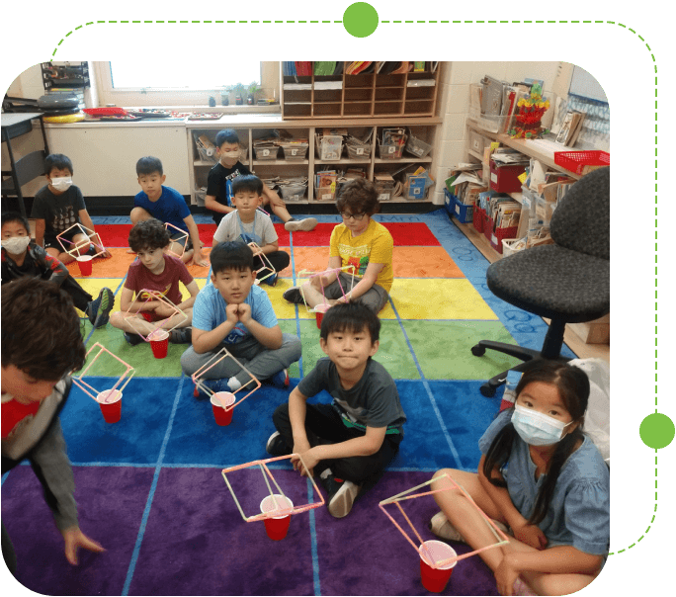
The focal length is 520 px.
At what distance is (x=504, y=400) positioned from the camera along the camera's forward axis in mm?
1976

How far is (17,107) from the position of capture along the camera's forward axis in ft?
11.8

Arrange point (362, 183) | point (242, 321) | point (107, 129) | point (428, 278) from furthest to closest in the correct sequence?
point (107, 129) > point (428, 278) > point (362, 183) > point (242, 321)

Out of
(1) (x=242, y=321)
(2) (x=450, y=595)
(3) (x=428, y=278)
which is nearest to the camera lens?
(2) (x=450, y=595)

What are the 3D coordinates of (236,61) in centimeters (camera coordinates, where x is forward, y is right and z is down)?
(90, -18, -41)

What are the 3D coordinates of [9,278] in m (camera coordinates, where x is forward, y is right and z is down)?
(1.14, -0.73, -0.04)

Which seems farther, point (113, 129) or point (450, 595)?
point (113, 129)

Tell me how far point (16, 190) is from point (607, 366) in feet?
5.22

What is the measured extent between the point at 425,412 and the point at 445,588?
821 mm

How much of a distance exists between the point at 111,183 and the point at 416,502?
154 inches

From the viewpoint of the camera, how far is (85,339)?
2695 millimetres

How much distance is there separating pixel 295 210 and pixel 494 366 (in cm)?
286

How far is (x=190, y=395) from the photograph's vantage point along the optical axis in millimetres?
2273

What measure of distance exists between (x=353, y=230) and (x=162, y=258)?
1.05 metres

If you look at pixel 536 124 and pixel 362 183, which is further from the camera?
pixel 536 124

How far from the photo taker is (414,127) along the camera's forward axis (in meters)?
5.01

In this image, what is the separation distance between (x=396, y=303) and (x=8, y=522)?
2239 mm

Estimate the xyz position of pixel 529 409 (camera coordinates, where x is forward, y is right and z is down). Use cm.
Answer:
(133, 49, 29)

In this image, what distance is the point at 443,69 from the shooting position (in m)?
4.52

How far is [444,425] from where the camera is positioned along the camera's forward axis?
212 cm

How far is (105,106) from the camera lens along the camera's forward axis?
16.0 ft

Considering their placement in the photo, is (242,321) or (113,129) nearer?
(242,321)

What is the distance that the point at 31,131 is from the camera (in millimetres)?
4219
